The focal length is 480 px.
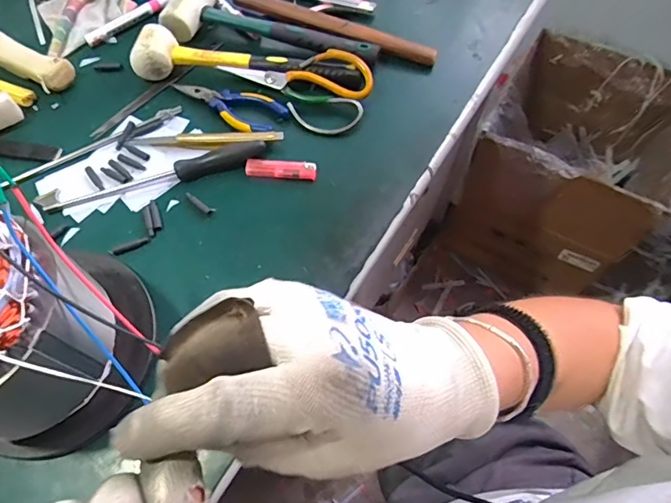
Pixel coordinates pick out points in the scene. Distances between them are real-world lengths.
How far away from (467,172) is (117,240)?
79.2 cm

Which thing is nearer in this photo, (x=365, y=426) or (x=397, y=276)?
(x=365, y=426)

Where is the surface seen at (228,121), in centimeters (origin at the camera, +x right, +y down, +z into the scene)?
(-12.9, -15.6, 57.0)

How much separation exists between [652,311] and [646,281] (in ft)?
3.79

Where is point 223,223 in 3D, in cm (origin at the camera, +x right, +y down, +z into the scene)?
(-12.2, -3.0, 51.5)

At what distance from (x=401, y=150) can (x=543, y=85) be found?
0.86m

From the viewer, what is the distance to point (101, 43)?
2.113ft

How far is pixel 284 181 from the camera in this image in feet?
1.76

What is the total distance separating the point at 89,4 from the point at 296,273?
0.52m

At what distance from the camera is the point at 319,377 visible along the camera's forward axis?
16.3 centimetres

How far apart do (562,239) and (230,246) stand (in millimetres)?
862

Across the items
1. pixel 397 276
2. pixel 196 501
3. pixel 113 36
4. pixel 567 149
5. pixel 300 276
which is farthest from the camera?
pixel 567 149

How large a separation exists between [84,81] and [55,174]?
144 millimetres

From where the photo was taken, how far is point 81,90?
0.60 meters

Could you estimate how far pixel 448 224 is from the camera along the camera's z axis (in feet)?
4.07

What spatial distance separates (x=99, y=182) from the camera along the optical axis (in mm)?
536

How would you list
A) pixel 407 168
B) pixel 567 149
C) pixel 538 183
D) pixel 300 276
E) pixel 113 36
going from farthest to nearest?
pixel 567 149 → pixel 538 183 → pixel 113 36 → pixel 407 168 → pixel 300 276

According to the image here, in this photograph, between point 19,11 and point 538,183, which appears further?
point 538,183

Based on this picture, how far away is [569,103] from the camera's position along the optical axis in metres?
1.25

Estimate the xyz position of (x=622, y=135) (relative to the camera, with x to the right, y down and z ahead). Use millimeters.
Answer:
(708, -286, 1247)

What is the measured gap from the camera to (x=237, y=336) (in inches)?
6.91

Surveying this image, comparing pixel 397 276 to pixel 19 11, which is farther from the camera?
pixel 397 276

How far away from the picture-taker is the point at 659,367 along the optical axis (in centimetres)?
29.9
